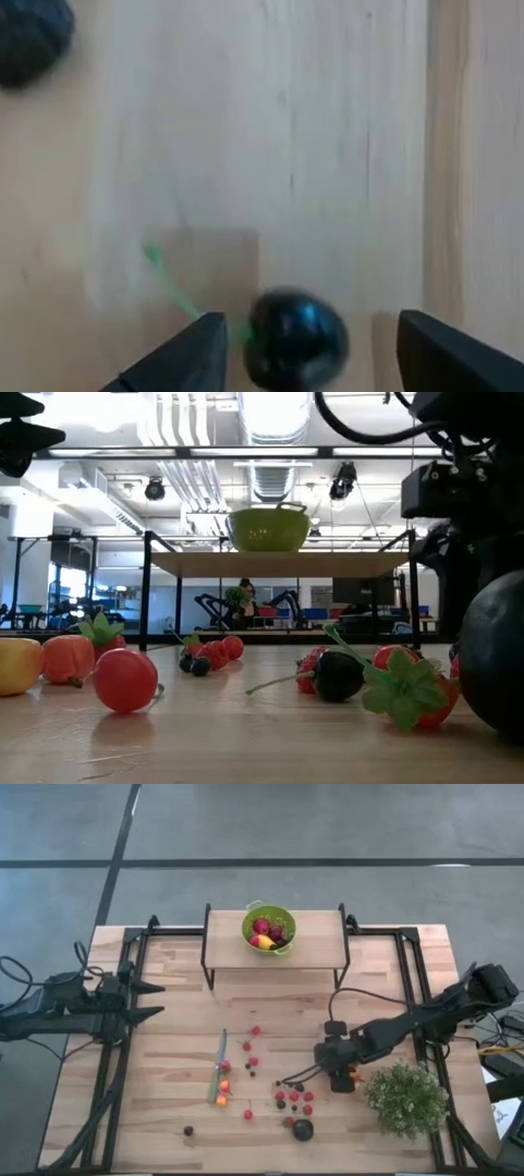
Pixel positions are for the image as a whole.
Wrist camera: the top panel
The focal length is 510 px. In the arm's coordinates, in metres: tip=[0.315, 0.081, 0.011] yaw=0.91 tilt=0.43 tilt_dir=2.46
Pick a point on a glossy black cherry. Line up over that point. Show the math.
Glossy black cherry: at (297, 342)
Where the gripper would land: (321, 339)
Gap right in the image ≈ -0.006 m
Gap up in the image ≈ -0.001 m
Image right, in the arm's axes = (cos(yaw), sin(yaw)) = (cos(0.91), sin(0.91)) = (0.614, 0.790)
Image up, in the arm's axes = (-sin(yaw), cos(yaw)) = (-0.790, 0.614)
Move = gap right × image right + gap up × image up = -0.006 × (0.614, 0.790) + (-0.001) × (-0.790, 0.614) = (-0.003, -0.005) m
Goal = tip + move = (0.315, 0.081) + (-0.003, -0.005) = (0.312, 0.076) m
Distance to move = √((-0.003)² + (-0.005)²) = 0.006 m
Lined up before moving (within 0.02 m)? 0.006 < 0.02, so yes
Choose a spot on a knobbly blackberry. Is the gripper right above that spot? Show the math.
Knobbly blackberry: at (19, 27)
Where the gripper would land: (321, 339)
Gap right in the image ≈ -0.068 m
Gap up in the image ≈ 0.070 m
Image right, in the arm's axes = (cos(yaw), sin(yaw)) = (cos(0.91), sin(0.91)) = (0.614, 0.790)
Image up, in the arm's axes = (-sin(yaw), cos(yaw)) = (-0.790, 0.614)
Move = gap right × image right + gap up × image up = -0.068 × (0.614, 0.790) + 0.070 × (-0.790, 0.614) = (-0.097, -0.011) m
Goal = tip + move = (0.315, 0.081) + (-0.097, -0.011) = (0.218, 0.070) m
Distance to move = √((-0.097)² + (-0.011)²) = 0.098 m
Lined up (within 0.02 m)? 0.098 ≥ 0.02, so no
